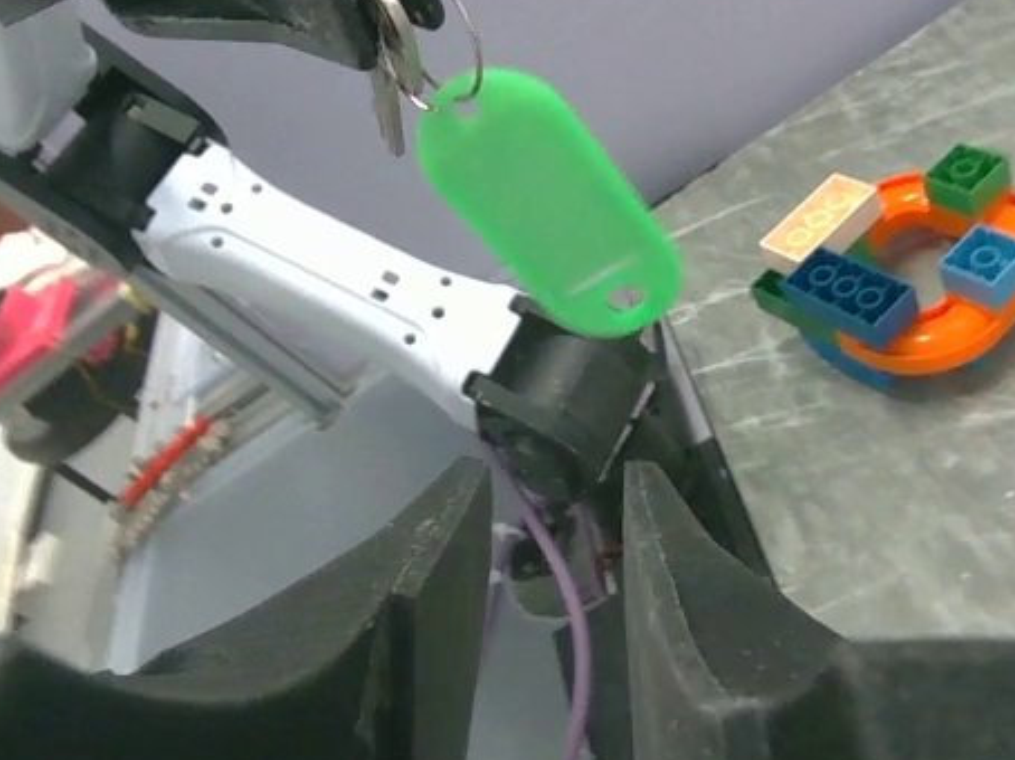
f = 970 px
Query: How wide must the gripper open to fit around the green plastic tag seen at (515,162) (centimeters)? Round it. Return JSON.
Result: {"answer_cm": 2}
